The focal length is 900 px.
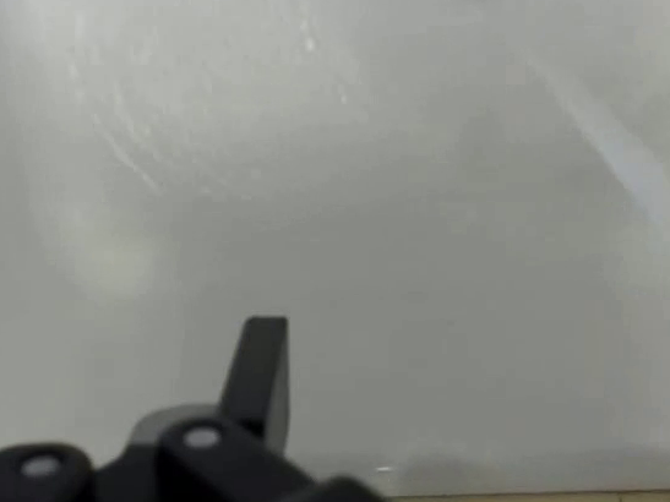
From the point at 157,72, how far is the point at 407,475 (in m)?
0.263

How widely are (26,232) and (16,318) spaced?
54mm

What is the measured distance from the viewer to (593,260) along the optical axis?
0.559 metres

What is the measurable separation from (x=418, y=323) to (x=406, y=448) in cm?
9.7

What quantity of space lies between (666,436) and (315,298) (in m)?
0.216

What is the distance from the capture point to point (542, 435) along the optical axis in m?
0.470

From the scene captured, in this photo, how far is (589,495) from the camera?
1.498 feet

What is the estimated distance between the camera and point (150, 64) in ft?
1.682

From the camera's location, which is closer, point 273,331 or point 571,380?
point 273,331

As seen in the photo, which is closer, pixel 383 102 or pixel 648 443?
pixel 648 443

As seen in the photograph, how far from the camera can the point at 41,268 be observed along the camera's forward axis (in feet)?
1.702

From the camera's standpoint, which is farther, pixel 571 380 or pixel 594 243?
pixel 594 243

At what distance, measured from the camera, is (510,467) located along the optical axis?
18.10 inches

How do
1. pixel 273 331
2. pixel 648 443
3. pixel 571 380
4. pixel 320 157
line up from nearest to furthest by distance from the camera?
1. pixel 273 331
2. pixel 648 443
3. pixel 571 380
4. pixel 320 157

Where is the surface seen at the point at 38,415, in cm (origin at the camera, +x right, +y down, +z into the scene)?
(-14.9, 8.3, 45.7)

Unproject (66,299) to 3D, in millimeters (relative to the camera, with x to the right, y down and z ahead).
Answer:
(-155, 28, 525)

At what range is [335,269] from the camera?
555 millimetres

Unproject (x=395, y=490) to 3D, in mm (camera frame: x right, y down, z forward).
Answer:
(31, 122, 455)

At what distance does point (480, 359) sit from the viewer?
1.685ft

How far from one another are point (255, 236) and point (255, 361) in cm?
41.6

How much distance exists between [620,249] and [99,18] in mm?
340

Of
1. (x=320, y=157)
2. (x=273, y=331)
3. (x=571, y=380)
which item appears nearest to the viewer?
(x=273, y=331)

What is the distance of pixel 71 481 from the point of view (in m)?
0.106
